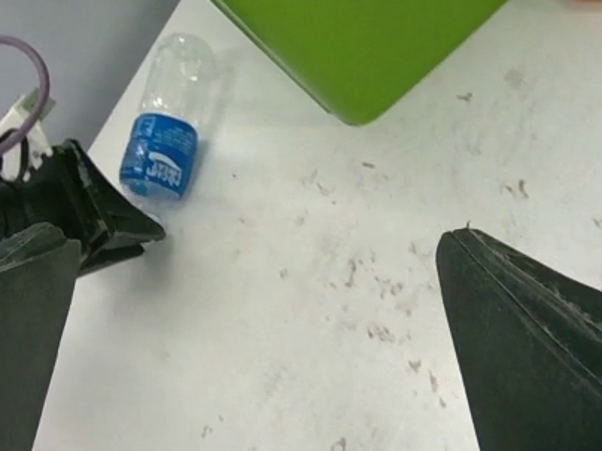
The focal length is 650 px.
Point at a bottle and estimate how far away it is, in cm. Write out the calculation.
Location: (155, 170)
Endpoints: (140, 110), (197, 126)
Apparent size = sqrt((197 - 140)^2 + (126 - 110)^2) = 59 px
Real size ≈ 6.0 cm
Depth = focal length * real size / apparent size = 650 * 6.0 / 59 = 66.1 cm
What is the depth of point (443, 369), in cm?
40.1
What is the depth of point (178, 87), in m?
0.74
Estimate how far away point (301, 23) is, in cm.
45.2
